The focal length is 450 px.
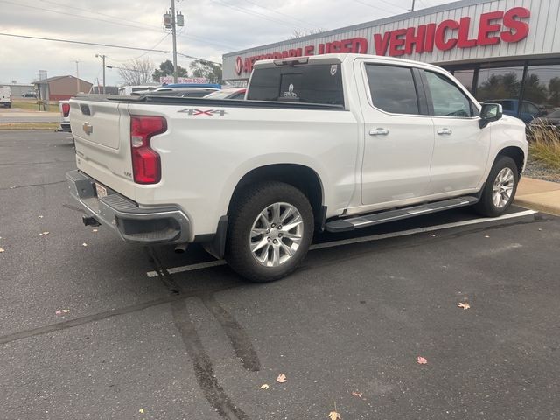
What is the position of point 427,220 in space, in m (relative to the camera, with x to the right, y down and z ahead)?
(2.07, 0.14, 6.32)

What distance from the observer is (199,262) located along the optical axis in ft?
15.0

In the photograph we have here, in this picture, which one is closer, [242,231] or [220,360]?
[220,360]

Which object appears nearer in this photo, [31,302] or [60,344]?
[60,344]

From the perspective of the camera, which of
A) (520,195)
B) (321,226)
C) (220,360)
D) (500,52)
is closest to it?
(220,360)

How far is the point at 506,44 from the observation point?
12516mm

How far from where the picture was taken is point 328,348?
121 inches

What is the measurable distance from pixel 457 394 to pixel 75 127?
4043mm

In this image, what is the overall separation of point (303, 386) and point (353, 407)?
0.32m

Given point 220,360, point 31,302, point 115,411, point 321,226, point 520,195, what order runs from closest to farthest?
point 115,411, point 220,360, point 31,302, point 321,226, point 520,195

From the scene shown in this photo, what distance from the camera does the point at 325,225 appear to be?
4.36 meters

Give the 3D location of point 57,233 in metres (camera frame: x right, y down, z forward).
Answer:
(-2.66, 0.28, 5.38)

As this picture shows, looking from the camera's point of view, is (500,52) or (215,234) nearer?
(215,234)

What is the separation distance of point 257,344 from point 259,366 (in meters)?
0.26

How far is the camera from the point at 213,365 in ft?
9.35

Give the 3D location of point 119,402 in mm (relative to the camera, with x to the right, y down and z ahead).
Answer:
(-892, 1072, 2498)

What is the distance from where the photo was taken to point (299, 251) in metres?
4.18

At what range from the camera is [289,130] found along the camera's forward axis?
3820 mm

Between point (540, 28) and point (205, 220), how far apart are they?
1196 centimetres

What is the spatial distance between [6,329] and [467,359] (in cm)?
321

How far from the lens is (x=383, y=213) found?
4848mm

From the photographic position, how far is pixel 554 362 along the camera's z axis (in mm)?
2975

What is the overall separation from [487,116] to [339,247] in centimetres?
246
